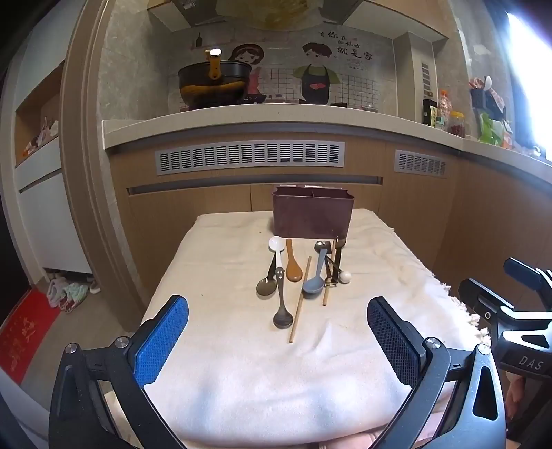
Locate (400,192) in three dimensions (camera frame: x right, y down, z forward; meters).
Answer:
(0.446, -0.147, 0.662)

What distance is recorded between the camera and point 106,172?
0.526 metres

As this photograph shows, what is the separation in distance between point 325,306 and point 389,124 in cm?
57.7

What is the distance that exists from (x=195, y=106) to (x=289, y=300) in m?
0.786

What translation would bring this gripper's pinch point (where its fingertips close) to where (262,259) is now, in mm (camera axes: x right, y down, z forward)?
(-29, 17, 292)

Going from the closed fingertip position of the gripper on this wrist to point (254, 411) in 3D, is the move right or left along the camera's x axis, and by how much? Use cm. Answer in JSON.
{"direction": "left", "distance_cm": 2.3}

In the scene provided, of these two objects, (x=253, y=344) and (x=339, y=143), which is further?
(x=339, y=143)

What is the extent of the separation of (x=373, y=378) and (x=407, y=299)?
16.6cm

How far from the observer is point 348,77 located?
92.6 cm

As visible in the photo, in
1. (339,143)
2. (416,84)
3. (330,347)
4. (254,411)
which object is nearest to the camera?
(254,411)

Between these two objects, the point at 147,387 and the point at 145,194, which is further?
the point at 145,194

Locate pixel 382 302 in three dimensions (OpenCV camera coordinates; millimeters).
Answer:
(54, 35, 95)

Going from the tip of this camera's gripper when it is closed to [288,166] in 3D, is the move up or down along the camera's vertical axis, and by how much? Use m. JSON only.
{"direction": "up", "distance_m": 0.232}

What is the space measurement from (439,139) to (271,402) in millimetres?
879

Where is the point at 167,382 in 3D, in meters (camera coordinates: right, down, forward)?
(-0.130, 0.177, 0.181)

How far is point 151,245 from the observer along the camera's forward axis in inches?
27.28

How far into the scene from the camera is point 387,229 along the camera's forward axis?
20.43 inches

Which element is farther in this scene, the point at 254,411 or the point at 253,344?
the point at 253,344

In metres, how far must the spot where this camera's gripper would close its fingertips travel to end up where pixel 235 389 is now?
0.156

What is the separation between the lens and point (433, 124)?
77.5cm

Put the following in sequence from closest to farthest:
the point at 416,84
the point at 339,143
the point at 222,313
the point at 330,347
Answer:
the point at 330,347
the point at 222,313
the point at 339,143
the point at 416,84

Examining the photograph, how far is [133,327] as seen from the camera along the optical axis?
726 mm

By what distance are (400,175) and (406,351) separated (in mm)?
731

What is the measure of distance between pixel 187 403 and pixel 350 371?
19.2cm

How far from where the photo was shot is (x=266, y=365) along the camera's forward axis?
218mm

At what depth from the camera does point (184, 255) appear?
43.6cm

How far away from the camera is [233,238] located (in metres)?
0.502
